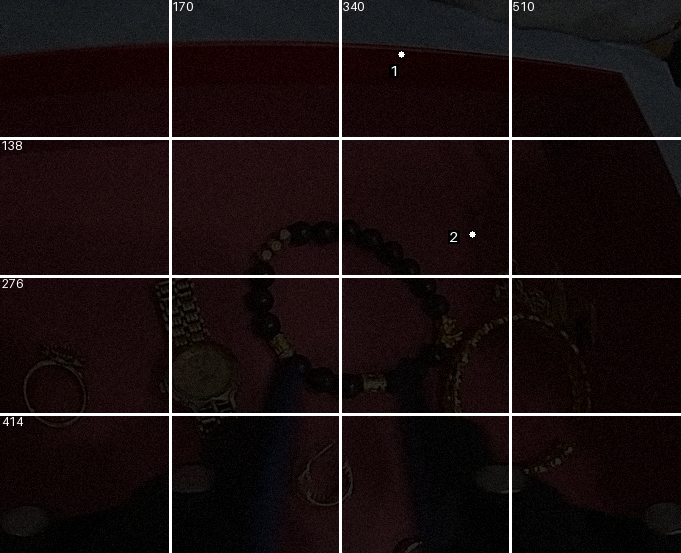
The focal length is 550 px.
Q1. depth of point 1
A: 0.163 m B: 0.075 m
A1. A

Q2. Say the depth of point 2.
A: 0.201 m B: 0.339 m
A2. A

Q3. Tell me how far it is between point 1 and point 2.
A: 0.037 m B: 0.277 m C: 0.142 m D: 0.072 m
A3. D

